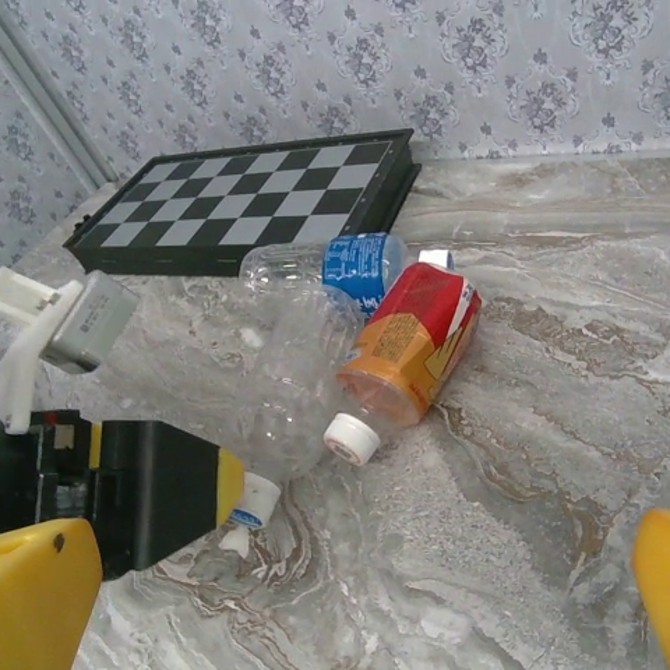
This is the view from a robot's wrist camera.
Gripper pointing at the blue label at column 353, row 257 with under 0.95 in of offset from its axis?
No.
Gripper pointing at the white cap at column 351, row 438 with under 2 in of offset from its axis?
No.
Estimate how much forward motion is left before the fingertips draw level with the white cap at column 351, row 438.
18.5 cm.
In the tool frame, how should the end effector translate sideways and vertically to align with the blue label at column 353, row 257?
Left 0.5 cm, down 4.3 cm.
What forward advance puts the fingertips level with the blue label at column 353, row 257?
30.6 cm.
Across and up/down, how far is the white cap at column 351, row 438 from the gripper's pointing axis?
Left 0.6 cm, down 11.3 cm.
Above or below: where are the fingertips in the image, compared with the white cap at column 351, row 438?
Below.
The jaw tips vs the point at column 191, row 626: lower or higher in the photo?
Higher.
